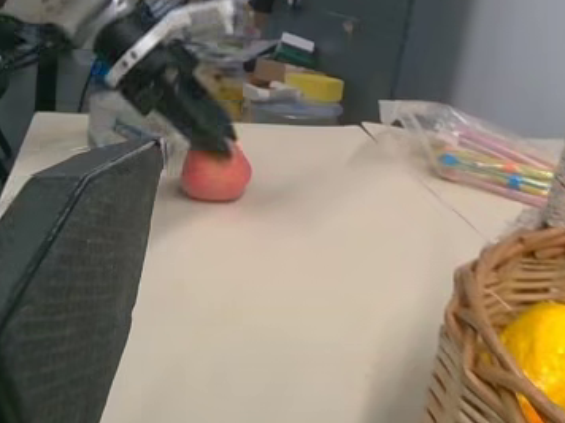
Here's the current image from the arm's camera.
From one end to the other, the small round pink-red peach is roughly 57 mm.
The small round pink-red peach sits 487 mm from the camera.
